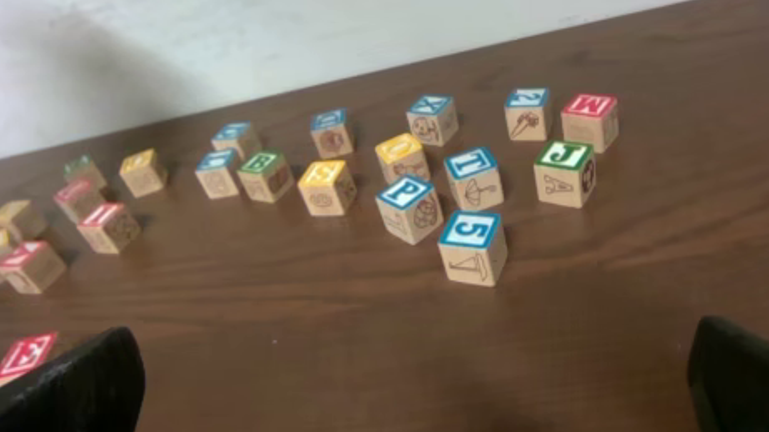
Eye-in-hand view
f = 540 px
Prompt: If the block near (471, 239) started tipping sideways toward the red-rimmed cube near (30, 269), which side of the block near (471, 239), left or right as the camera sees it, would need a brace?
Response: Left

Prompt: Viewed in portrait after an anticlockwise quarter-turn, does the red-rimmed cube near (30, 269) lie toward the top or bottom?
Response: Bottom

